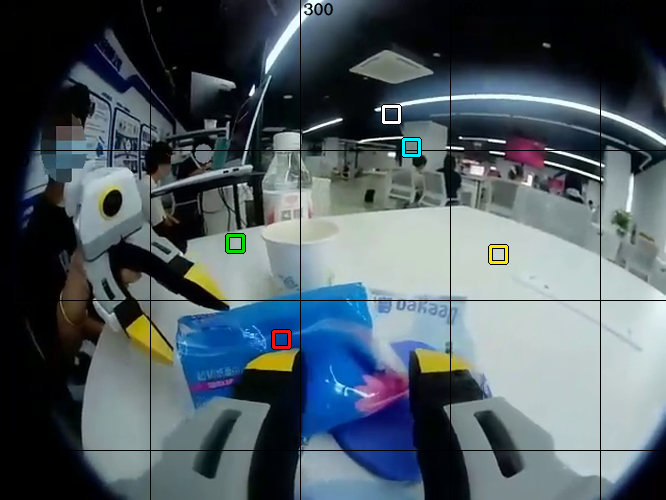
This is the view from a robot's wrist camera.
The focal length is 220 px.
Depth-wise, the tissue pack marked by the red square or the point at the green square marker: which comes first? the tissue pack marked by the red square
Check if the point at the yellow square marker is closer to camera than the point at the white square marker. yep
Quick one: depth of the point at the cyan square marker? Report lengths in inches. around 173.3 inches
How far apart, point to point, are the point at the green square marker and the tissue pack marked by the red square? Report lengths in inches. around 14.0 inches
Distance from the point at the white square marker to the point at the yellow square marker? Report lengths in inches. around 198.8 inches
